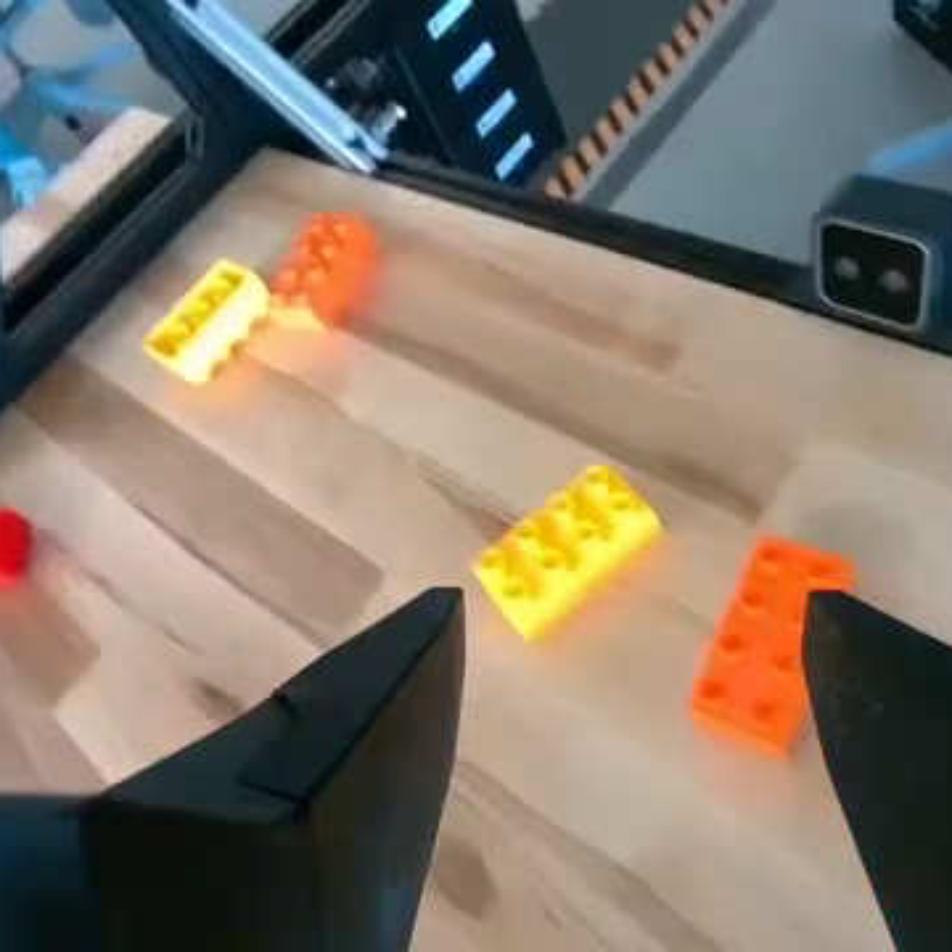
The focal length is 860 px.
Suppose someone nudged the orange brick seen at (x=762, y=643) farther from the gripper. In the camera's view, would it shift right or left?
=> right
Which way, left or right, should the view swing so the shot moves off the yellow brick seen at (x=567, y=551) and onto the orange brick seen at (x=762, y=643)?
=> right
